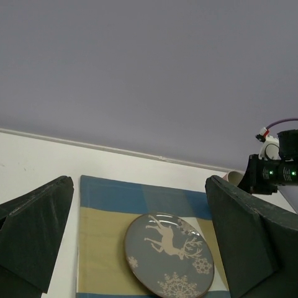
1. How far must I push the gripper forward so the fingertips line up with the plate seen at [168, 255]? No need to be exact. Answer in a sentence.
The approach depth from the fingertips to the plate seen at [168, 255] is about 0.08 meters.
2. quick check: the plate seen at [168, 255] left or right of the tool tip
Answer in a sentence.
From the hand's current position, the plate seen at [168, 255] is to the right.
